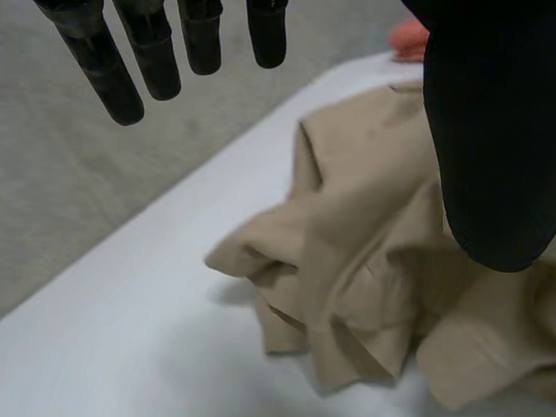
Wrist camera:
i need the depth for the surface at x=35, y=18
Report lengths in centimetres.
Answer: About 55.4 cm.
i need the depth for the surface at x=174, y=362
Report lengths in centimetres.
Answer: About 34.5 cm.
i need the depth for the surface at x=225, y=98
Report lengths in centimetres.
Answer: About 78.1 cm.
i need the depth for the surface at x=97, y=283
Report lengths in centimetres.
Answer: About 52.8 cm.
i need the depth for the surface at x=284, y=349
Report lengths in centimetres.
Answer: About 30.7 cm.
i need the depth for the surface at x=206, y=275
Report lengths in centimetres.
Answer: About 43.0 cm.
